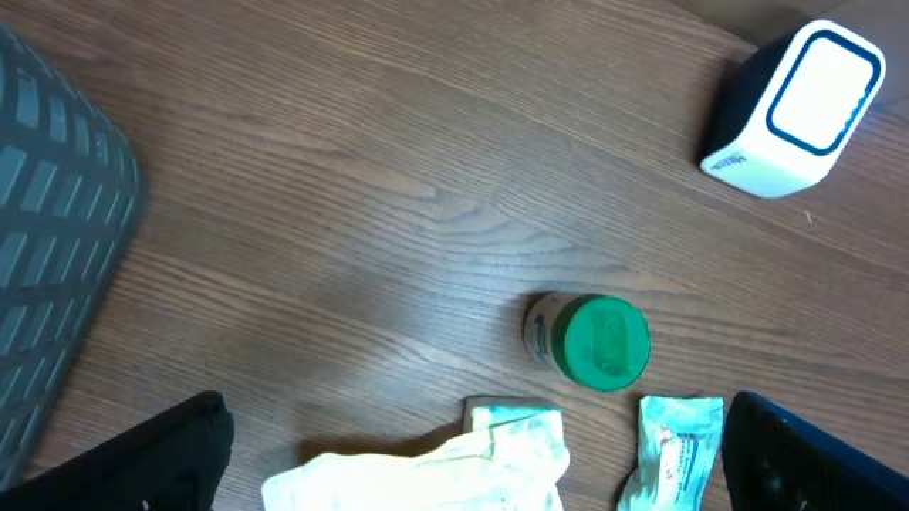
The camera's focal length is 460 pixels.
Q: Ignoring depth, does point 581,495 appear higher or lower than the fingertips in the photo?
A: lower
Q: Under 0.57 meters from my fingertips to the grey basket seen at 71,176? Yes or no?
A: yes
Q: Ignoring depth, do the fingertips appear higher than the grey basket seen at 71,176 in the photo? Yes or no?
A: no
